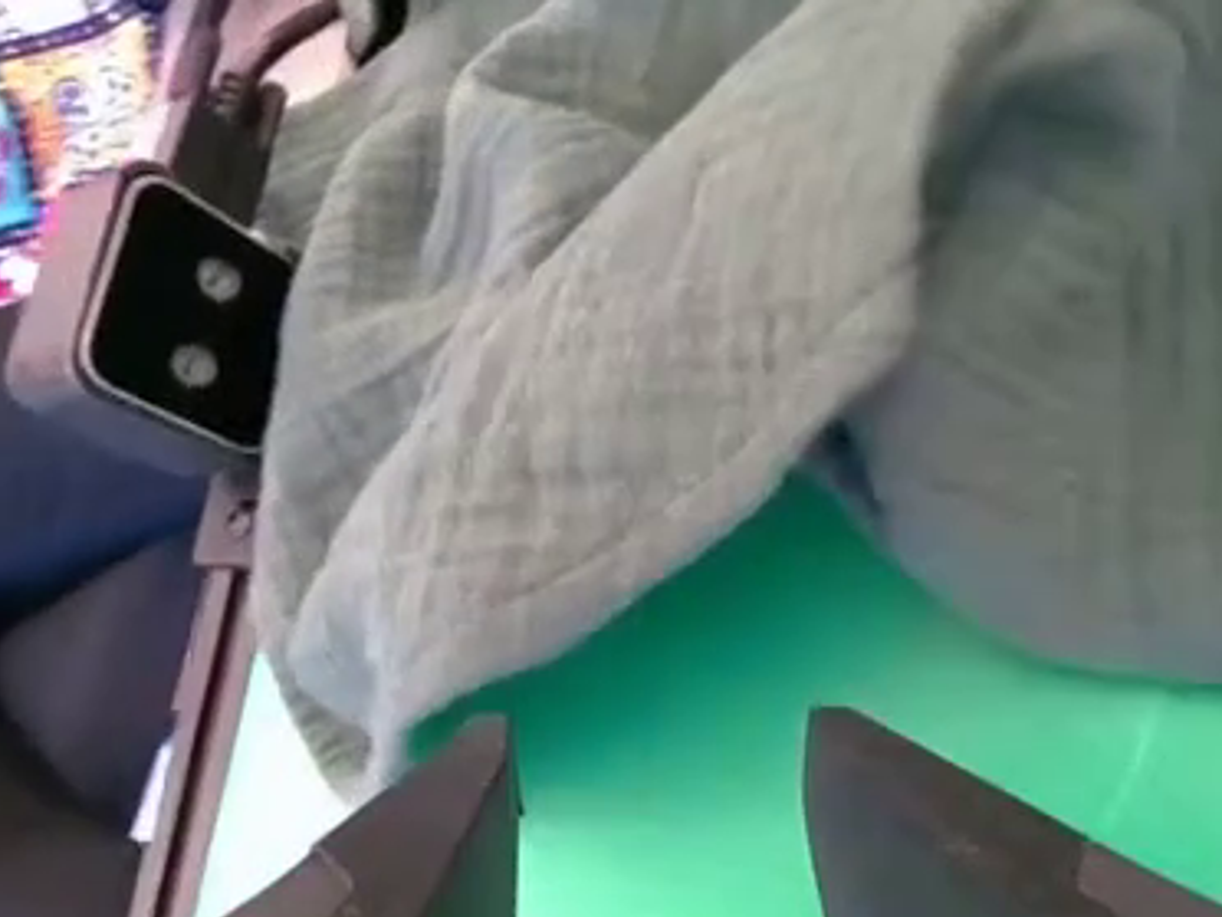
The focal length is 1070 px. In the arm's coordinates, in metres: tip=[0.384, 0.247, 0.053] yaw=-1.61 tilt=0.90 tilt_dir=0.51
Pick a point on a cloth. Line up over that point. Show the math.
Cloth: pixel (1131, 264)
Spot straight below the gripper: (824, 836)
Offset right in the image: about 0.052 m
Offset up in the image: about 0.062 m
Image right, in the arm's axes = (cos(yaw), sin(yaw)) = (cos(-1.61), sin(-1.61)) = (-0.039, -0.999)
Image up, in the arm's axes = (-sin(yaw), cos(yaw)) = (0.999, -0.039)
Move = offset right * image right + offset up * image up = 0.052 * (-0.039, -0.999) + 0.062 * (0.999, -0.039) = (0.060, -0.054) m
Goal = tip + move = (0.384, 0.247) + (0.060, -0.054) = (0.444, 0.193) m
Distance to move = sqrt(0.060^2 + (-0.054)^2) = 0.081 m
Lined up already (within 0.02 m)? 0.081 >= 0.02, so no
